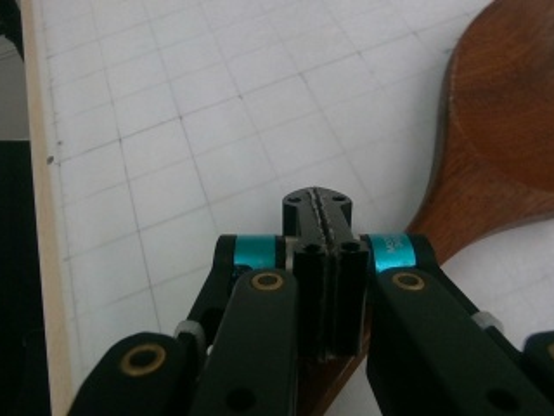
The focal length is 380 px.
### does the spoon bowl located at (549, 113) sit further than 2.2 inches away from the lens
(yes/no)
Yes.

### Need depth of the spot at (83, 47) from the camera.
6.4 inches.

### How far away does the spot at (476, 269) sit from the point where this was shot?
4.0 inches.

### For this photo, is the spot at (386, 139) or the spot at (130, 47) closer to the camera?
The spot at (386, 139).

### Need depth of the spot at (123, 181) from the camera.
5.1 inches.

